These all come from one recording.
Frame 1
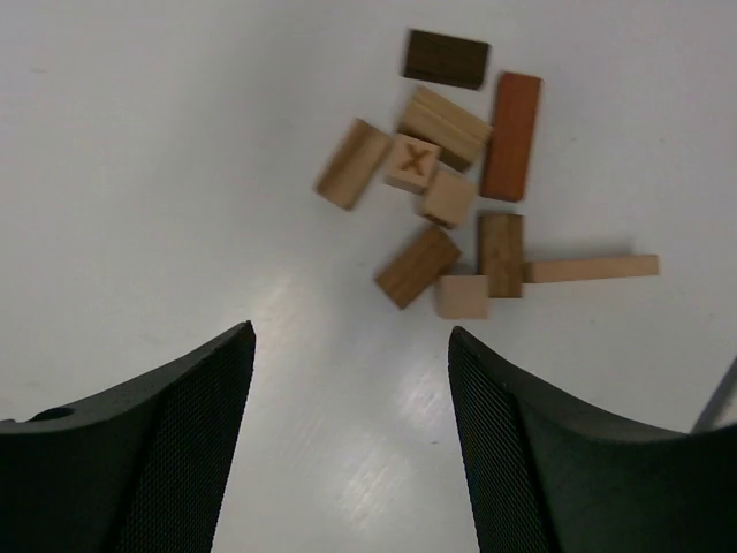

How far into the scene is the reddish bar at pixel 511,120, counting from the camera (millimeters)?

334 millimeters

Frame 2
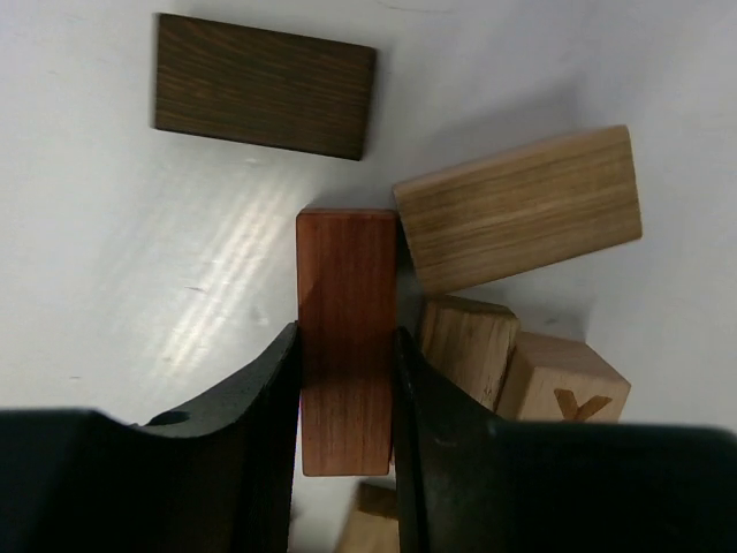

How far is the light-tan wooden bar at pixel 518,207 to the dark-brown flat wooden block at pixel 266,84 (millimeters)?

74 millimeters

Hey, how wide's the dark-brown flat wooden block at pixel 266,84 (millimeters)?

29 millimeters

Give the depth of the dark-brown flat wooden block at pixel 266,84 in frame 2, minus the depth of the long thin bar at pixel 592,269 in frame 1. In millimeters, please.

-213 millimeters

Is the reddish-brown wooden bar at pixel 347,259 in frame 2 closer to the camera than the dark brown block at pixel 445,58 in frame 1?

Yes

